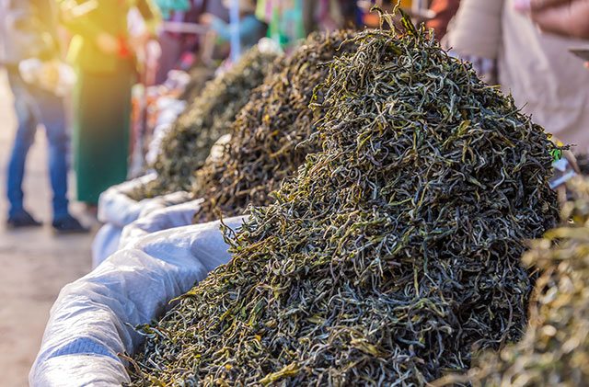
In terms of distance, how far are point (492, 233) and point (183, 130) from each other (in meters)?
2.32

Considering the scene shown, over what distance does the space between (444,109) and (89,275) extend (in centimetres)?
94

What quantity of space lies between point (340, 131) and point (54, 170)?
392cm

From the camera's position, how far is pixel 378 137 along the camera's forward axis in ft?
4.69

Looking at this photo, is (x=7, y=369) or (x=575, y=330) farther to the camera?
(x=7, y=369)

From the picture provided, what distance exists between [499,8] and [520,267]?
2138 mm

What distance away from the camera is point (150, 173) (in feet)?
12.2

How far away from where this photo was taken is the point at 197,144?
3.32 meters

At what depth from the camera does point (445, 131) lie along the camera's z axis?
55.8 inches

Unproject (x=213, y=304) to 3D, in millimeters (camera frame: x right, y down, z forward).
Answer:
(-168, 230, 1557)

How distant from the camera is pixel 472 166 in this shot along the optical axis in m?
1.39

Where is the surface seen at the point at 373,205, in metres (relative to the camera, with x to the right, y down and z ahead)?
(0.15, 0.02, 1.40)

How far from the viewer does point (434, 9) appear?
3168mm

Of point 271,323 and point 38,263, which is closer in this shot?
point 271,323

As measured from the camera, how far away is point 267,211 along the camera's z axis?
1592mm

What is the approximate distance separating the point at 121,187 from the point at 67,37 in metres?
4.70

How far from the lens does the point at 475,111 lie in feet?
4.78

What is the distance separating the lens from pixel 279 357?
4.39 feet

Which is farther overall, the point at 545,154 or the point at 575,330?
the point at 545,154

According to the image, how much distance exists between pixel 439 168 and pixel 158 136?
10.7 ft

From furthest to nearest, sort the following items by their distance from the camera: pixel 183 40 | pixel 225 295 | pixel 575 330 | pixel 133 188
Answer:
pixel 183 40
pixel 133 188
pixel 225 295
pixel 575 330

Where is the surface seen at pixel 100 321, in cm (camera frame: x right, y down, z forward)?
(-42, 28, 162)

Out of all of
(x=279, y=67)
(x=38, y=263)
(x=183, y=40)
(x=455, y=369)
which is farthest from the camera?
(x=183, y=40)
